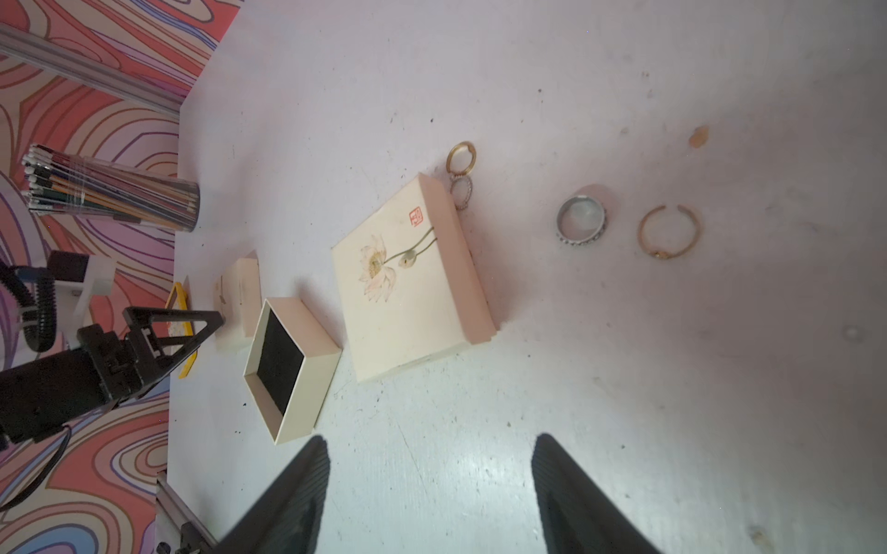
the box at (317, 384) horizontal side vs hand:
Left
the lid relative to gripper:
Left: 0.01 m, then up: 0.00 m, then forward: 0.09 m
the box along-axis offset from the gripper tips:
0.13 m
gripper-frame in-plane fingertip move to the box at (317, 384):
Left: 0.10 m, then down: 0.10 m
